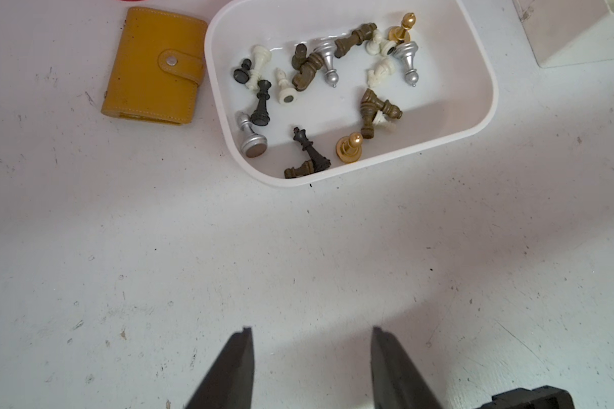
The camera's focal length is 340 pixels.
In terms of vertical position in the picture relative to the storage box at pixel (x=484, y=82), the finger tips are further down.
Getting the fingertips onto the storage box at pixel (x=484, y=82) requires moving 16.3 cm to the right, 0.6 cm up and 24.9 cm forward.
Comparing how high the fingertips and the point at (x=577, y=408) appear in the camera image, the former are higher.
